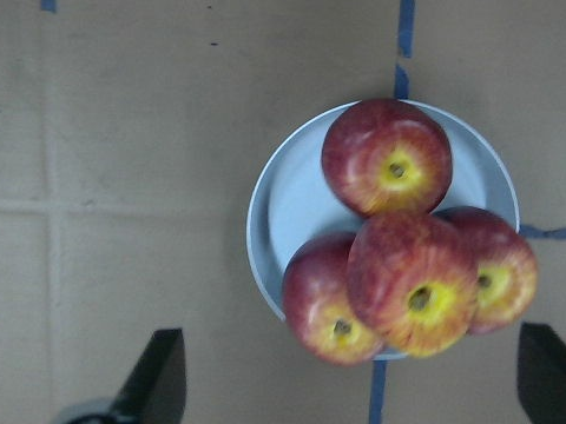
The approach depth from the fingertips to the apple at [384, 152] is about 15 centimetres.
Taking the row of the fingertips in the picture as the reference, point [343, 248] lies above it.
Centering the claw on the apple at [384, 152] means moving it 3 centimetres to the right and 4 centimetres up.
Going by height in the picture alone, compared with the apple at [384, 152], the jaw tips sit lower.
